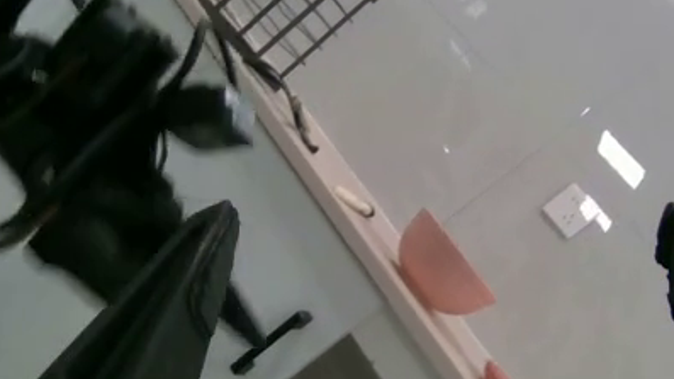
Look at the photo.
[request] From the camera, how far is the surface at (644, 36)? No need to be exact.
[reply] 116 cm
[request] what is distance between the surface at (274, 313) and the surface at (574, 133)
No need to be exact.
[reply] 83 cm
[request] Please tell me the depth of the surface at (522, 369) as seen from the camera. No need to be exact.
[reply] 104 cm
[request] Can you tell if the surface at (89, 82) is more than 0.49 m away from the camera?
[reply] No
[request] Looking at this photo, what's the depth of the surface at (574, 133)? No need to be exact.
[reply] 115 cm
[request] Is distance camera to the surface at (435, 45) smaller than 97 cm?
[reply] No
